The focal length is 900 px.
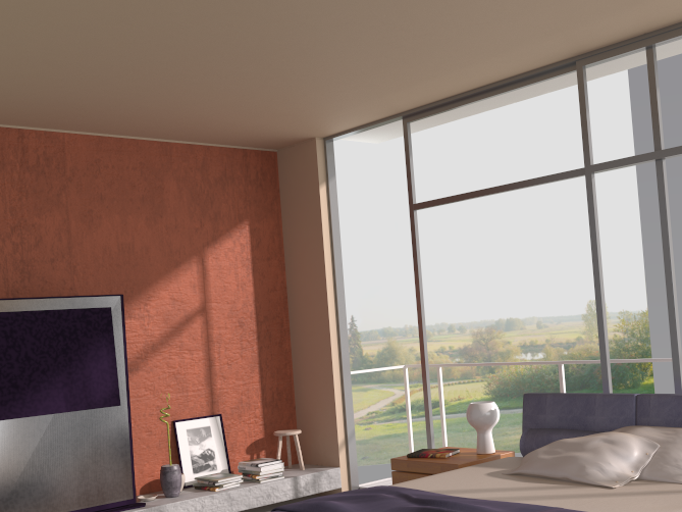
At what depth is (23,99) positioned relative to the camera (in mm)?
6191

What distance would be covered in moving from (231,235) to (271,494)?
2.27 metres

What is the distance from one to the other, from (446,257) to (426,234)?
33.1 inches

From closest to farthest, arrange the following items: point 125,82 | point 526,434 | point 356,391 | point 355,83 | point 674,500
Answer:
1. point 674,500
2. point 526,434
3. point 125,82
4. point 355,83
5. point 356,391

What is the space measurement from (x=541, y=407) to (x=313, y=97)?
108 inches

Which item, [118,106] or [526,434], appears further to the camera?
[118,106]

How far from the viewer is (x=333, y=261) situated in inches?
313

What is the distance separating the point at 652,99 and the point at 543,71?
0.88 m

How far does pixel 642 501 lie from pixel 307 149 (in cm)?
481

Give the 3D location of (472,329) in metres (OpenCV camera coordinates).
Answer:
(3.63, 2.04, 24.76)

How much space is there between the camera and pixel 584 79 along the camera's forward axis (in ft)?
19.7

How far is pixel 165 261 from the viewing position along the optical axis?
7565 millimetres

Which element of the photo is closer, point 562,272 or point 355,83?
point 355,83

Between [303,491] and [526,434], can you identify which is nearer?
[526,434]

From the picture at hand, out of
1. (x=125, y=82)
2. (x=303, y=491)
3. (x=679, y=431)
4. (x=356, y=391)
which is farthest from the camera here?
(x=356, y=391)

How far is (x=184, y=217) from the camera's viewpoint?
7.72m

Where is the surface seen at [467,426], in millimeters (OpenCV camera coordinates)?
(3476, 4693, 24549)

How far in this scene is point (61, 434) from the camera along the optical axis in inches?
251

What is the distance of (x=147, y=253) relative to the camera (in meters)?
7.47

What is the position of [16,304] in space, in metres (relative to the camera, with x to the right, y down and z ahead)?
(-2.24, 0.34, 6.35)

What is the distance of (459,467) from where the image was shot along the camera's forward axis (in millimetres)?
5616

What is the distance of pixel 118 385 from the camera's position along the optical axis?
671 cm

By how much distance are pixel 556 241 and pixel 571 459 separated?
20.8 meters
